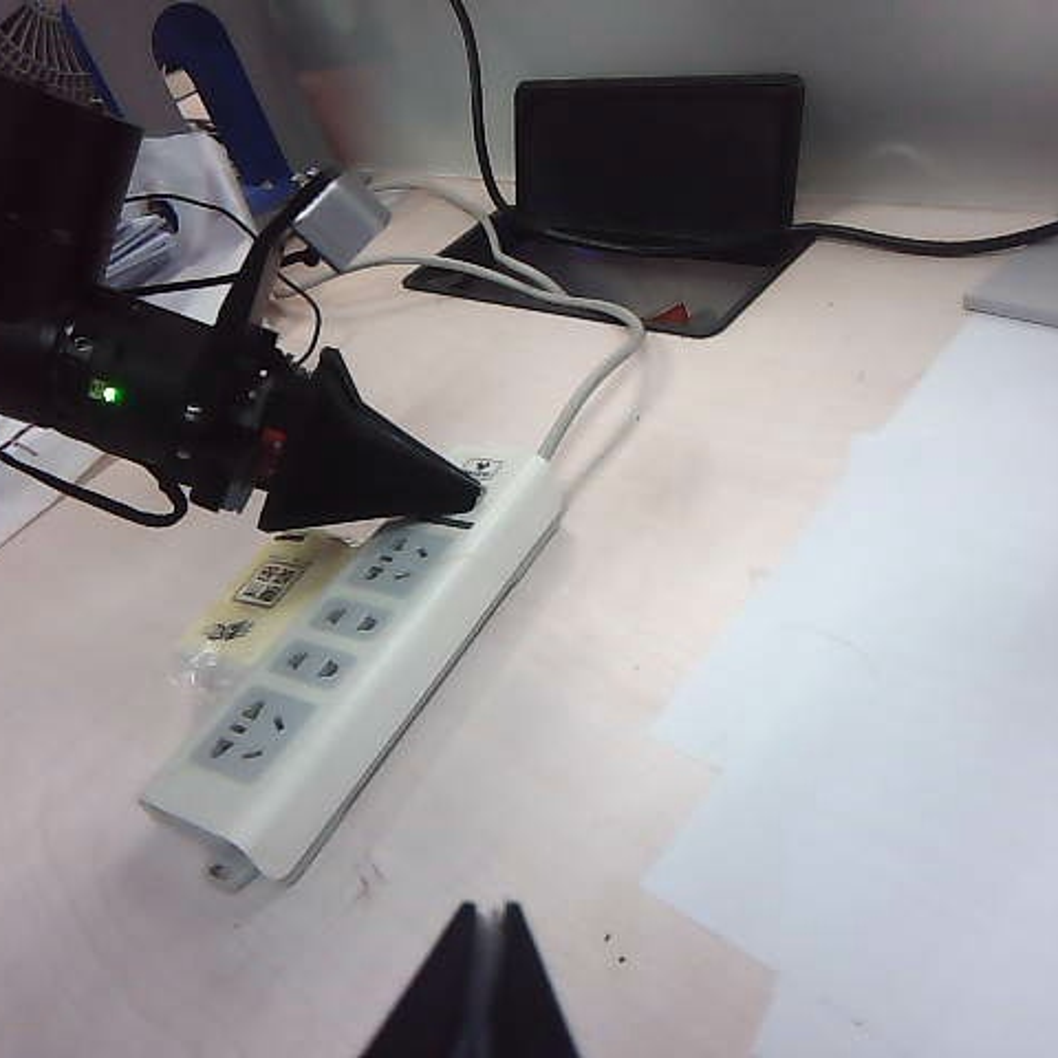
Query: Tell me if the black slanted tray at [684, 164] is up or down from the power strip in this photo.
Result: up
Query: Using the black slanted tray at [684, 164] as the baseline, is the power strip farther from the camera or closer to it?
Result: closer
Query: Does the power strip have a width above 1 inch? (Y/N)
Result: Y
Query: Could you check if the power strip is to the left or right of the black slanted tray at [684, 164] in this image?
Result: left
